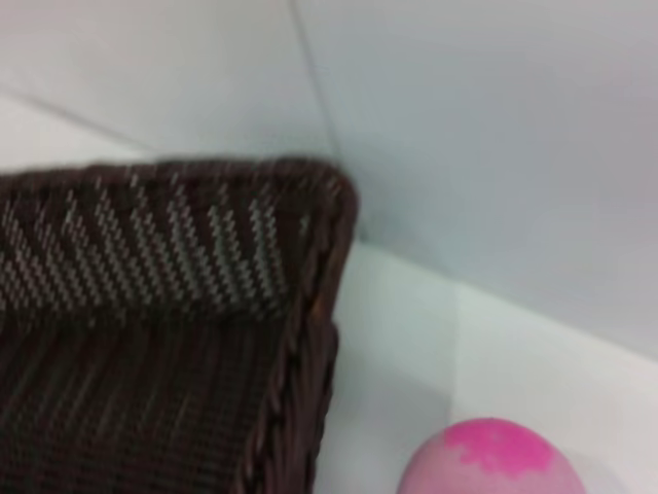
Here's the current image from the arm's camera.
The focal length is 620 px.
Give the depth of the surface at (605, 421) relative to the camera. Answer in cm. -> 26.8cm
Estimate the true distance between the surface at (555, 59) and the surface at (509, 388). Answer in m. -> 0.152m
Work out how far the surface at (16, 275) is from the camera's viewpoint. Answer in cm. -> 35.7cm
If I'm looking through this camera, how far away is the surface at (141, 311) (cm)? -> 35.0cm
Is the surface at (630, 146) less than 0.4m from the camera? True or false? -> true
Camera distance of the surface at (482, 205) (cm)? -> 28.1cm
